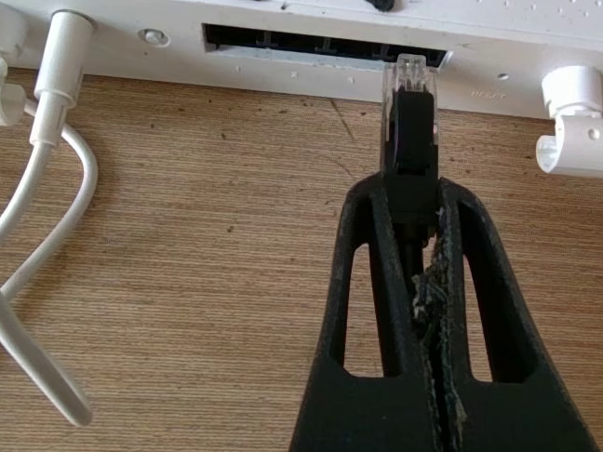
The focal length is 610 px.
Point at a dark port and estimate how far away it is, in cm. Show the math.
Location: (223, 36)
Edges: (205, 36), (445, 55)
Span in pixels = √((445 − 205)² + (55 − 36)²) = 241 px
True span ≈ 6.1 cm
Depth = focal length × true span / span in pixels = 610 × 6.1 / 241 = 15.4 cm
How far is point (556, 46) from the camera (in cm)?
14.7
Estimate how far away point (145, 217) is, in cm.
15.3
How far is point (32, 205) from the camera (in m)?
0.150
